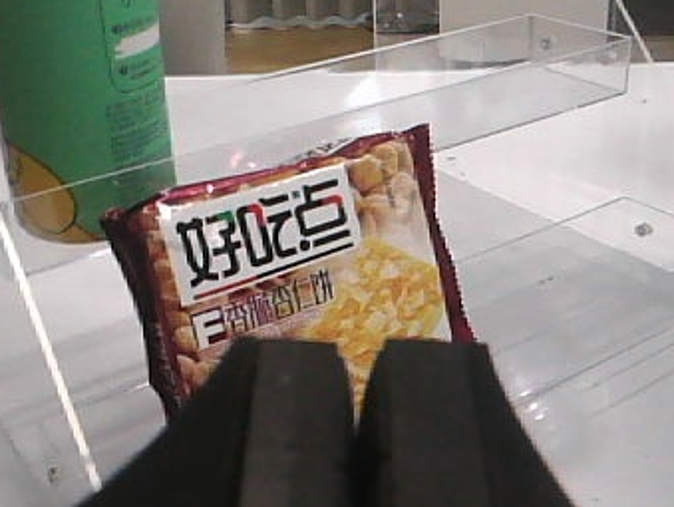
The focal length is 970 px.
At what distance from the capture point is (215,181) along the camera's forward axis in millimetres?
362

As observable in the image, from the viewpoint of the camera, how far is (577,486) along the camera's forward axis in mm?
393

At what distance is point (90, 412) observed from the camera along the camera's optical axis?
455 mm

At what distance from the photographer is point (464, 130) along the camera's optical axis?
18.63 inches

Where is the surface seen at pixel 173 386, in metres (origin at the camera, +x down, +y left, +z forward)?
(0.047, 0.058, 0.356)

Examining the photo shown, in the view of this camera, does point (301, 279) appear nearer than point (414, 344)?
No

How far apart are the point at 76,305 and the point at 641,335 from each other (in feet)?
0.992

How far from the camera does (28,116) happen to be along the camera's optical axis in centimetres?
36.2

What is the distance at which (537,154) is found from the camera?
0.717 m

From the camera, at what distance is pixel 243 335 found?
37.2 cm

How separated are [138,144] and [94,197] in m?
0.026

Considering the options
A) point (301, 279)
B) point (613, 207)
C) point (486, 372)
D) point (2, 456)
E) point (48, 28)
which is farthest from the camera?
point (613, 207)

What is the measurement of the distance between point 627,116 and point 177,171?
49.9 cm

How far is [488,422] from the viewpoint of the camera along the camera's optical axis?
0.318 feet

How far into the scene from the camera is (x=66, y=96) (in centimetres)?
35.6

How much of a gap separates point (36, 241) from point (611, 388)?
26.1 centimetres

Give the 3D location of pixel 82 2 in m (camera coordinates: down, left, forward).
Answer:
(-0.088, 0.090, 0.342)

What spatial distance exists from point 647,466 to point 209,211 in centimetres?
20.6

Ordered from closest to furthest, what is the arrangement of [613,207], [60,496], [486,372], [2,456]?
[486,372], [60,496], [2,456], [613,207]

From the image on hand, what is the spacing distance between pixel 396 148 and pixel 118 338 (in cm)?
19.9

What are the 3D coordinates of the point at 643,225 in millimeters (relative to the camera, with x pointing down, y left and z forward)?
(-17, -188, 596)

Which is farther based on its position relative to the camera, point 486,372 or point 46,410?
point 46,410

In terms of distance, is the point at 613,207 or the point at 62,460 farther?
the point at 613,207
